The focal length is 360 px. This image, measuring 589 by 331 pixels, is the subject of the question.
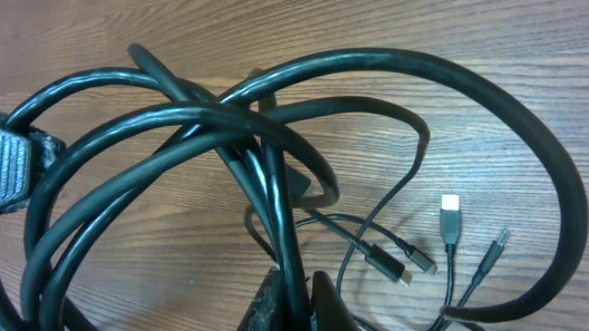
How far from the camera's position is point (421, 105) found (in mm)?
331

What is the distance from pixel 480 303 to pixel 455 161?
4.62 inches

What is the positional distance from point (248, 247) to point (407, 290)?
0.555 ft

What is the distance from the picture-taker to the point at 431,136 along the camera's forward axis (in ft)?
1.06

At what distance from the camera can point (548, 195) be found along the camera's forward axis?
0.28 meters

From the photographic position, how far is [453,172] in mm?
310

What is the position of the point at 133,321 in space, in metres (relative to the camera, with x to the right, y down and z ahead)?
(-0.196, 0.190, 0.451)

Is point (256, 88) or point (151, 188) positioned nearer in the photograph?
point (256, 88)

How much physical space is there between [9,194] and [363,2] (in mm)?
363

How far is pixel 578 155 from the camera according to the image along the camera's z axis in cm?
27.0

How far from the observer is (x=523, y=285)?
0.27 metres

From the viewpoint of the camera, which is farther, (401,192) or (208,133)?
(401,192)

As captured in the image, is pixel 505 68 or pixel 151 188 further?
pixel 151 188

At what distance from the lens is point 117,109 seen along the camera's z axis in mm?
531

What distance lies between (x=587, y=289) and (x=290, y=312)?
0.952 ft

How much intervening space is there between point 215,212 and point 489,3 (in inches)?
13.76

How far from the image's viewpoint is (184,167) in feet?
1.49

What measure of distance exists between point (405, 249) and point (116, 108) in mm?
446

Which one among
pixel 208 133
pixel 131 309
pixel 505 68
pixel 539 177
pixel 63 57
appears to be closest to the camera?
pixel 208 133

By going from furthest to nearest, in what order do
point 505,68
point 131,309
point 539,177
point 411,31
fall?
1. point 131,309
2. point 411,31
3. point 505,68
4. point 539,177

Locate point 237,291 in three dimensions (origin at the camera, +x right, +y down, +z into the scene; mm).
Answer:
(-61, 134, 390)

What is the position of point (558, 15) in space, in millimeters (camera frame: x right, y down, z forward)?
(222, -127, 290)

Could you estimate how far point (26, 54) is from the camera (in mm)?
680
